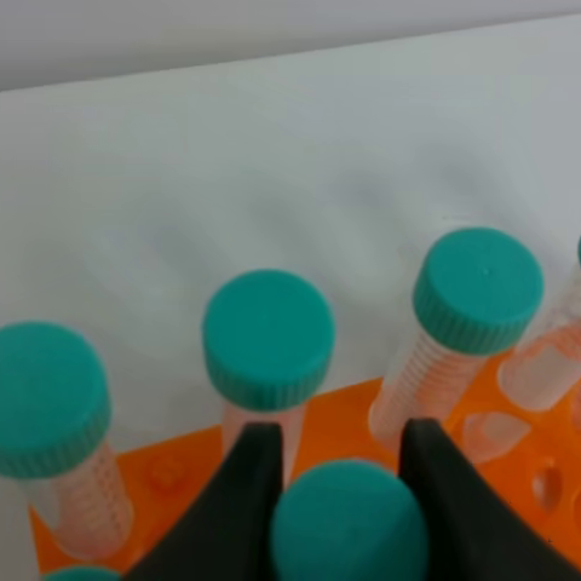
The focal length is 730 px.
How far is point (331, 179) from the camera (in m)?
0.297
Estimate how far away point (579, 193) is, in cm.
31.1
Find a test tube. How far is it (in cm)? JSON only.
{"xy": [269, 329], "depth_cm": 12.6}
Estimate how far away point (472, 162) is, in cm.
31.3
